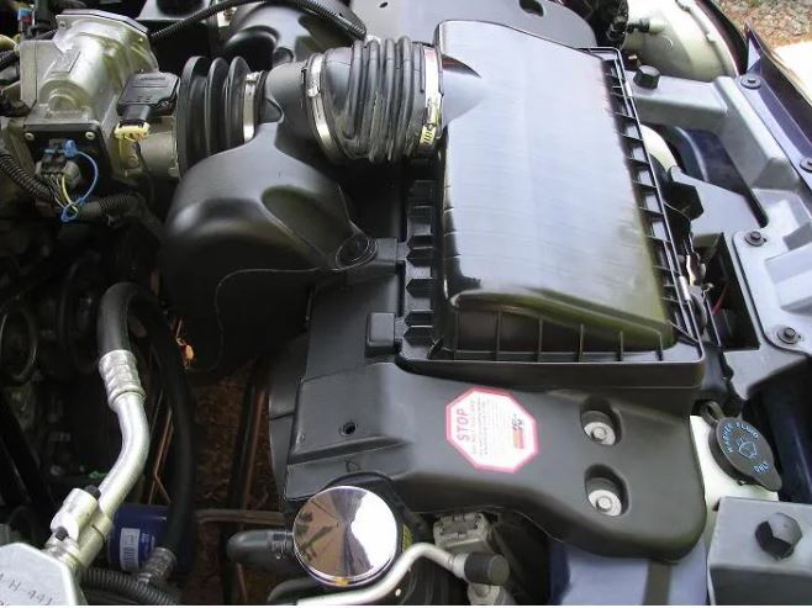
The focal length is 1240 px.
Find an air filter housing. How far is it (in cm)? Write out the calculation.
Pixel: (542, 226)
Edges: (502, 28), (579, 384)
Apparent size = sqrt((579 - 502)^2 + (384 - 28)^2) = 364 px
Actual size: about 33.7 cm
Depth = focal length * actual size / apparent size = 1240 * 33.7 / 364 = 114.8 cm
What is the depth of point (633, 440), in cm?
110.5
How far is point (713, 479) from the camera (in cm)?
113.5
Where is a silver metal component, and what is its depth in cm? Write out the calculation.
Pixel: (121, 479)
Edges: (72, 570), (133, 355)
Apparent size = sqrt((133 - 72)^2 + (570 - 355)^2) = 223 px
Actual size: about 18.6 cm
Depth = focal length * actual size / apparent size = 1240 * 18.6 / 223 = 103.4 cm
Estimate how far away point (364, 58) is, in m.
1.18
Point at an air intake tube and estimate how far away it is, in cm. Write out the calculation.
Pixel: (317, 102)
Edges: (177, 112), (441, 95)
Apparent size = sqrt((441 - 177)^2 + (112 - 95)^2) = 265 px
Actual size: about 25.5 cm
Depth = focal length * actual size / apparent size = 1240 * 25.5 / 265 = 119.3 cm
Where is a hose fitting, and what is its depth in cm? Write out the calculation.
Pixel: (375, 100)
Edges: (305, 104), (441, 96)
Apparent size = sqrt((441 - 305)^2 + (104 - 96)^2) = 136 px
Actual size: about 12.9 cm
Depth = focal length * actual size / apparent size = 1240 * 12.9 / 136 = 117.6 cm
